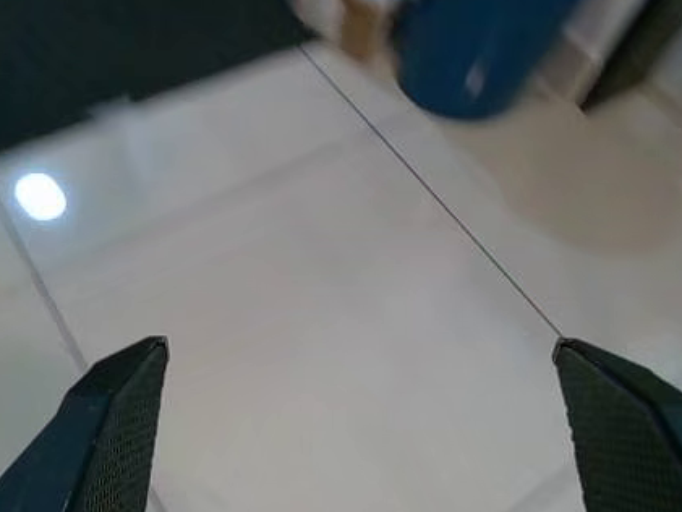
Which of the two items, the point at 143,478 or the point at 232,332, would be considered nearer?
the point at 143,478

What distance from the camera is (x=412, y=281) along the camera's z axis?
88.7cm

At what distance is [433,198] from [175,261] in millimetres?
380

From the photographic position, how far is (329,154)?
3.206ft

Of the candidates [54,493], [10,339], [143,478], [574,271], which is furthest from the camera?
[574,271]

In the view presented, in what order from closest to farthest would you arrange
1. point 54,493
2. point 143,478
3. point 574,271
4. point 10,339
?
point 54,493
point 143,478
point 10,339
point 574,271

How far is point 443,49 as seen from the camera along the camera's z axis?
3.187 ft

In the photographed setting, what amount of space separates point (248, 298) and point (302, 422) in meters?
0.169

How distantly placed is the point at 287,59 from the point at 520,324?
0.552 m

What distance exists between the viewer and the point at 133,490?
8.7cm

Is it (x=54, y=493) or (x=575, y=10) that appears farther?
(x=575, y=10)

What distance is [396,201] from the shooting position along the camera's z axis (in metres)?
0.952

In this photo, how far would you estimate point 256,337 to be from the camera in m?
0.803

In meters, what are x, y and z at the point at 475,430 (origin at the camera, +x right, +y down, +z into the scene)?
(0.160, 0.209, 0.798)

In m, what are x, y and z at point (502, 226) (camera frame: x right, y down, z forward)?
(0.230, -0.042, 0.968)

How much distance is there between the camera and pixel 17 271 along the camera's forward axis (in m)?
0.790

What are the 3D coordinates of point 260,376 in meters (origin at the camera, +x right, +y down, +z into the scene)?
(-0.097, 0.144, 0.779)

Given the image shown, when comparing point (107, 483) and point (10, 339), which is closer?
point (107, 483)

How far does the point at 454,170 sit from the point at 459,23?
0.680 feet

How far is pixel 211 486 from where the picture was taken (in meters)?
0.700

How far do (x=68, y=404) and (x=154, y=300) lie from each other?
0.749m

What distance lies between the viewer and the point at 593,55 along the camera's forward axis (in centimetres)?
107.9

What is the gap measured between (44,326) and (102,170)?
0.236 meters
